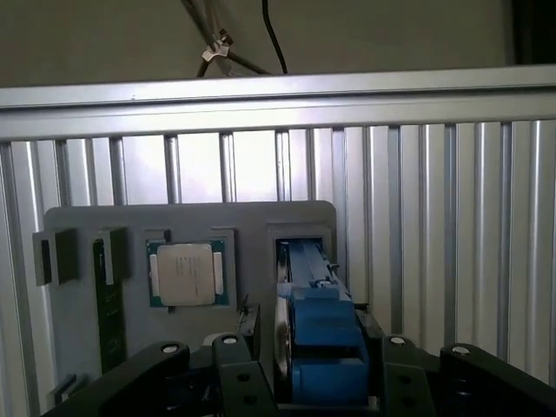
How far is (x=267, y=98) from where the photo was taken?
0.782 feet

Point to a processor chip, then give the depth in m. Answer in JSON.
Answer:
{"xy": [187, 274], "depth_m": 0.226}

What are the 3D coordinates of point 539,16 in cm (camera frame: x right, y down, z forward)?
(70.7, -52.7, 92.1)

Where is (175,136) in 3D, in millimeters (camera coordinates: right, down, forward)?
(-75, -53, 243)

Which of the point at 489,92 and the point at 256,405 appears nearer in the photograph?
the point at 256,405

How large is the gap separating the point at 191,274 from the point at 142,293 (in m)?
0.04

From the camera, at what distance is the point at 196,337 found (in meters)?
0.24

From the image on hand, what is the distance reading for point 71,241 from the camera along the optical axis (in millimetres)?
230

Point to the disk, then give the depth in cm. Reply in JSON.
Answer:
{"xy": [319, 334], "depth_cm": 9.8}

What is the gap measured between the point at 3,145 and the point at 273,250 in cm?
21.0

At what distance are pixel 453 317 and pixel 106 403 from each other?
0.809ft

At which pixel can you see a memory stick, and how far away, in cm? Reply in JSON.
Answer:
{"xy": [109, 300], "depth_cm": 22.5}

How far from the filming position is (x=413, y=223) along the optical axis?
0.25 m

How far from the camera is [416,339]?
252 millimetres

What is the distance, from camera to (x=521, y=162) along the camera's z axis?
242mm

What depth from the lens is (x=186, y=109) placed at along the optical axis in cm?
24.0

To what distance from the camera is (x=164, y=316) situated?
9.52 inches

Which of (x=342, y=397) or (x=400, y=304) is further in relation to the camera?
(x=400, y=304)

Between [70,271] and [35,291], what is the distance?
0.05 m

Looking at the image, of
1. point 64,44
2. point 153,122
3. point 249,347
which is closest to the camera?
point 249,347

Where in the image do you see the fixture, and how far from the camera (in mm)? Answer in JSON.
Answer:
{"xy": [253, 218], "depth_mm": 237}
